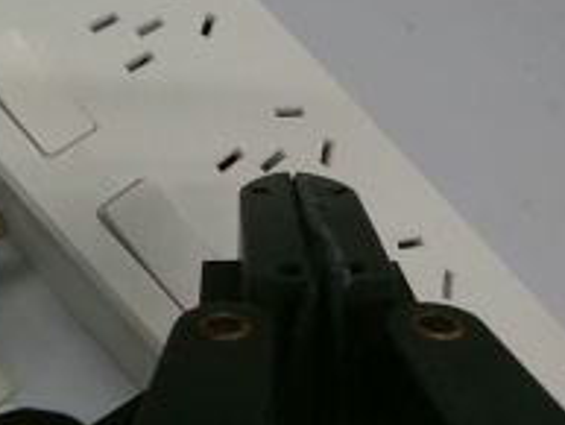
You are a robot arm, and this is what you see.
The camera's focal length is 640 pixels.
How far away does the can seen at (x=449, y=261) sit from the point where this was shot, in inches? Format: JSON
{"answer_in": null}
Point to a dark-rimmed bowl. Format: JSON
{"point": null}
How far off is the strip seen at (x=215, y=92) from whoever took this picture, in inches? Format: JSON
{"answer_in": 6.0}
